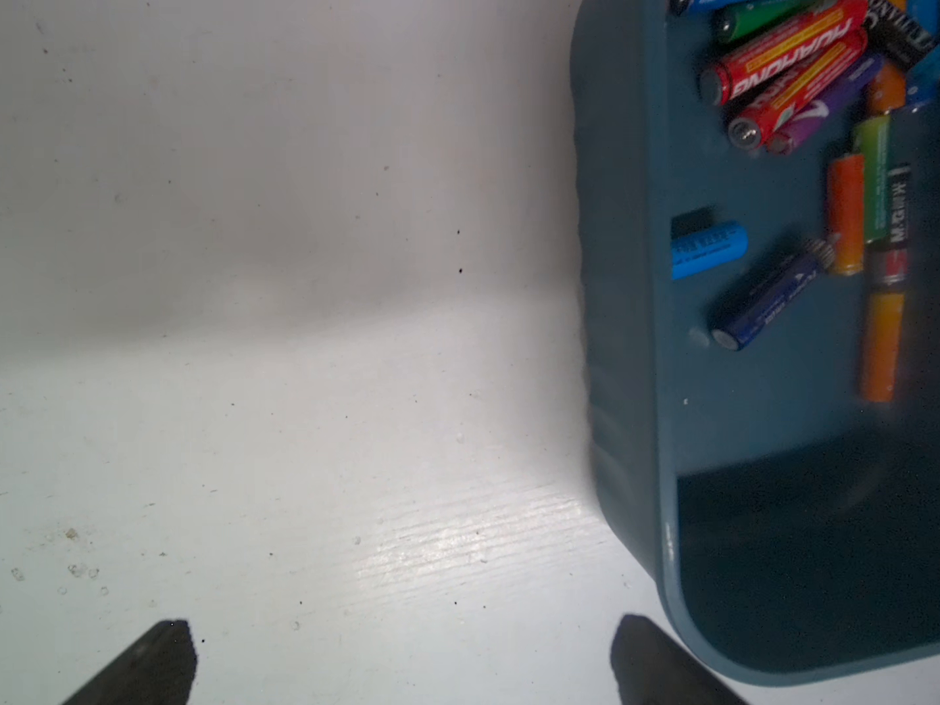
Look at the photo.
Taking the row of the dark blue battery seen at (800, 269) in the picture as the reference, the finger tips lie below it.
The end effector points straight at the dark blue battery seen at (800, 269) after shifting 152 millimetres to the right and 50 millimetres up.
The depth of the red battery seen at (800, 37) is 148 millimetres.
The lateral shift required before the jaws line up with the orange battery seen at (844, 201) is 170 millimetres to the right.
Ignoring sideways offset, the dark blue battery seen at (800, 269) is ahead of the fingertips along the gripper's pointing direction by 110 millimetres.
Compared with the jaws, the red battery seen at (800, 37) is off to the right.
